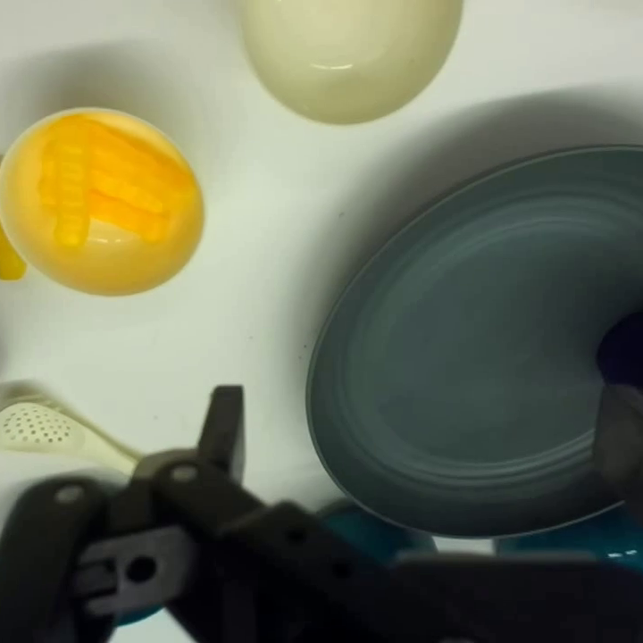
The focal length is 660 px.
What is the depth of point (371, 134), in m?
0.295
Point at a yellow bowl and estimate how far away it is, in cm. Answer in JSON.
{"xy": [112, 251], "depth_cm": 29.3}
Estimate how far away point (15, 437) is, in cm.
34.9
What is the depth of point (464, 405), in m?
0.385
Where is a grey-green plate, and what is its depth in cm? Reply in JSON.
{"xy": [599, 233], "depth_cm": 32.7}
